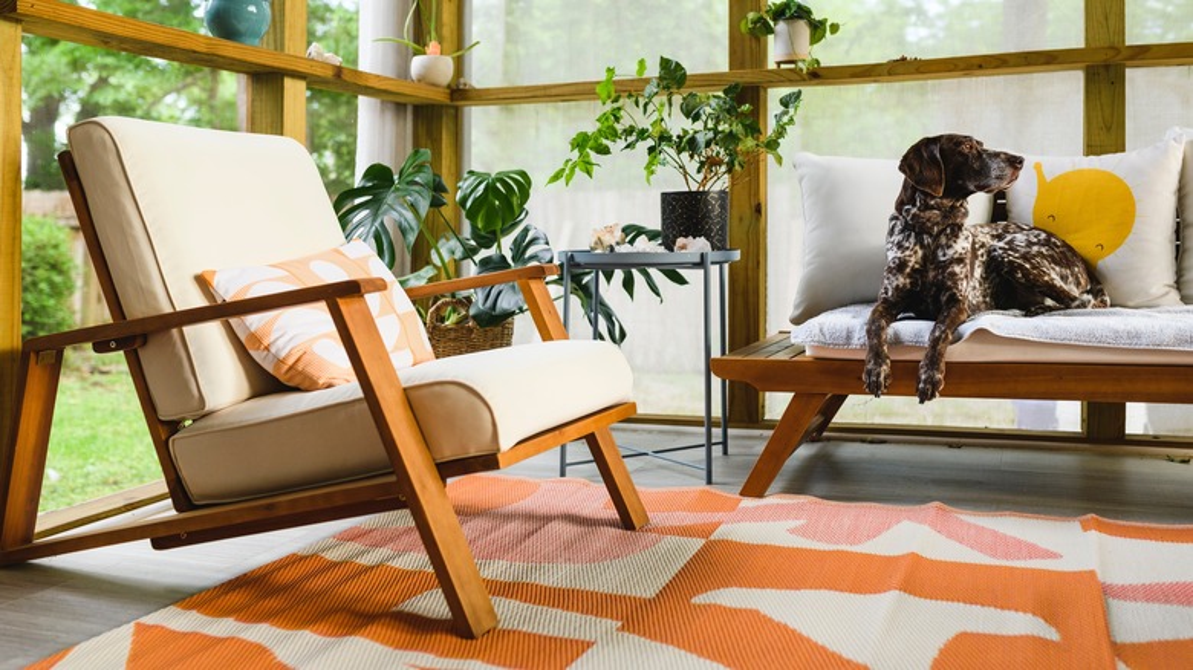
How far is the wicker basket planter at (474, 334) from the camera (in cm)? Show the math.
Edge pixels: (425, 327), (513, 327)
Actual size ~ 29.1 cm
Apparent size = 513 - 425 = 88 px
Focal length ~ 1080 px
Depth = focal length * actual size / apparent size = 1080 * 29.1 / 88 = 357.1 cm
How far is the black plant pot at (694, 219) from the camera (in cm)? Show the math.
Edge pixels: (660, 219), (728, 219)
Actual size ~ 20.5 cm
Apparent size = 728 - 660 = 68 px
Depth = focal length * actual size / apparent size = 1080 * 20.5 / 68 = 325.6 cm
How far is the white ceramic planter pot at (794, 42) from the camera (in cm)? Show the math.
Edge pixels: (791, 19), (791, 64)
Actual size ~ 15.0 cm
Apparent size = 64 - 19 = 45 px
Depth = focal length * actual size / apparent size = 1080 * 15.0 / 45 = 360.0 cm
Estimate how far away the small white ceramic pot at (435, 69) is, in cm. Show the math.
Edge pixels: (409, 70), (455, 70)
Actual size ~ 16.6 cm
Apparent size = 455 - 409 = 46 px
Depth = focal length * actual size / apparent size = 1080 * 16.6 / 46 = 389.7 cm
